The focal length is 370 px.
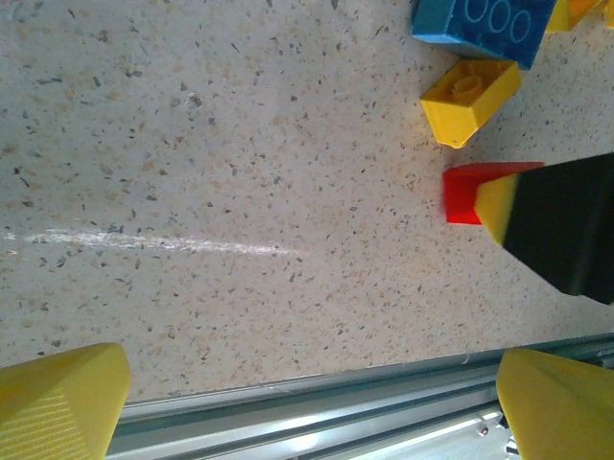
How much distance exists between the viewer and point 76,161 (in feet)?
0.413

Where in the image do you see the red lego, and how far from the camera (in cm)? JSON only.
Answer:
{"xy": [468, 192], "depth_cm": 20.8}

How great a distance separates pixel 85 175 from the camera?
5.09 inches

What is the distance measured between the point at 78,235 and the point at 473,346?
306mm

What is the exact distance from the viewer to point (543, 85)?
0.227 metres

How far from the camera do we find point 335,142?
0.564 feet

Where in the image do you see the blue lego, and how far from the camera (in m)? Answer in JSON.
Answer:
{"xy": [484, 19], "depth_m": 0.158}

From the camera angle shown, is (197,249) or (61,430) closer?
(61,430)

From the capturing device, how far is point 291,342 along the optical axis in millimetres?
210

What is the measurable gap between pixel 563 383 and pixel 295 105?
13.0 cm

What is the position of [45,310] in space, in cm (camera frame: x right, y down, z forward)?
(-9.9, 3.1, 14.0)

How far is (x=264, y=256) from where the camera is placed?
17.8 centimetres

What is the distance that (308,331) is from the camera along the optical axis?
0.213 meters

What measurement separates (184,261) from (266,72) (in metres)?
0.084

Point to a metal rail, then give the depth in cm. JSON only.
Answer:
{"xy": [317, 407], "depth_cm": 25.2}

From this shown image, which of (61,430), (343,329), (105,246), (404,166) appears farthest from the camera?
(343,329)

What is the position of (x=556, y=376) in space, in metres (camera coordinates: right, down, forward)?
(0.049, 0.029, 0.073)

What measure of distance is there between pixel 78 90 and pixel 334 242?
128 millimetres

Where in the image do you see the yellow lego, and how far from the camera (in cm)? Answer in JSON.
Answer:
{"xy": [470, 96], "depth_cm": 16.9}

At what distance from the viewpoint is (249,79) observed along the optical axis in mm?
143

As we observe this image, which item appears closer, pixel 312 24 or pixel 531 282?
pixel 312 24
